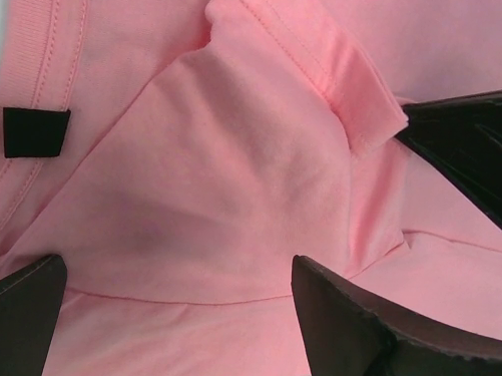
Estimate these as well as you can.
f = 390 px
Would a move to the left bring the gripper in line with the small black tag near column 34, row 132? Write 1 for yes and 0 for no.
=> 1
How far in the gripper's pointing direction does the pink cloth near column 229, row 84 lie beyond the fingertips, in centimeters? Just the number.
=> 4.5
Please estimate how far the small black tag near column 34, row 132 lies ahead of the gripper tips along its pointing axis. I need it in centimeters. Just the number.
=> 2.0
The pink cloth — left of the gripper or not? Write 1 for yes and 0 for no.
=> 0
